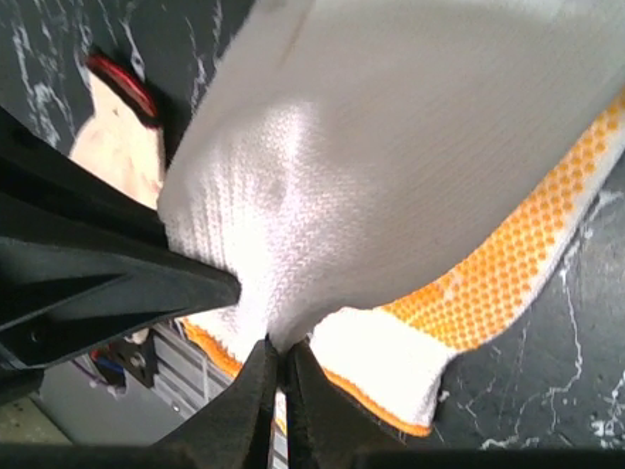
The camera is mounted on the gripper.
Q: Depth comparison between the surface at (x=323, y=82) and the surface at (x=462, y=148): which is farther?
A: surface at (x=323, y=82)
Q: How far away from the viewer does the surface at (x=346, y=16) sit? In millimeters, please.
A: 180
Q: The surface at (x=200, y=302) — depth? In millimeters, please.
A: 186
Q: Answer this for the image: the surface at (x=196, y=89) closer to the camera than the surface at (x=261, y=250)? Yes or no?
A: No.
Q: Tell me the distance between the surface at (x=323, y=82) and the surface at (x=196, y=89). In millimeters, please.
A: 150
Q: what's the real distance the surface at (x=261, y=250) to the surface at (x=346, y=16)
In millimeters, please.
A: 81
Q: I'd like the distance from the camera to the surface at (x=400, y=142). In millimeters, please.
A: 144
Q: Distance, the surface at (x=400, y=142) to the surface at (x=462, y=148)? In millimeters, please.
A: 16
